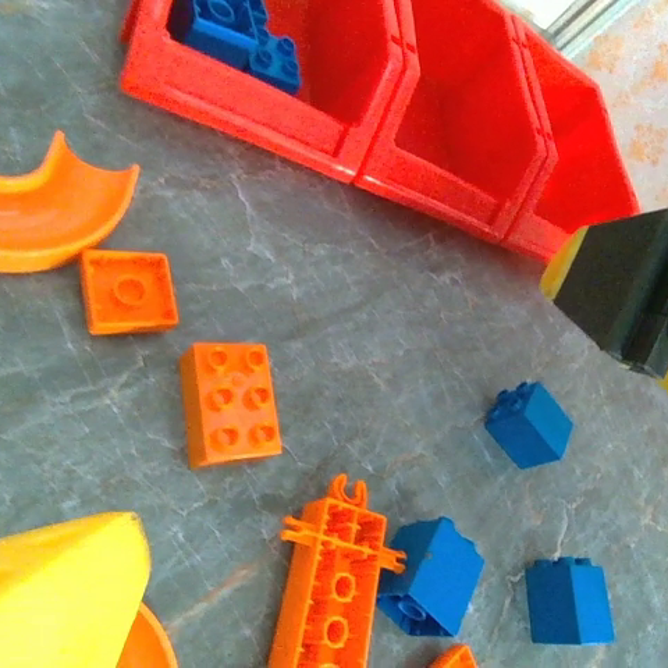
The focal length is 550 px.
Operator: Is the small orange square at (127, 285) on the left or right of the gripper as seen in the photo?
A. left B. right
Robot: A
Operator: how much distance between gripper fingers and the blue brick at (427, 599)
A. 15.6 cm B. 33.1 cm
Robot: A
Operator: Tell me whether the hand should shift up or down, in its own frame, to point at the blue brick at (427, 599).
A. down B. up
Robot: A
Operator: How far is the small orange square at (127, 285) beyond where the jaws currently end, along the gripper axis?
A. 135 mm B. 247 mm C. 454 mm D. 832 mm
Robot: A
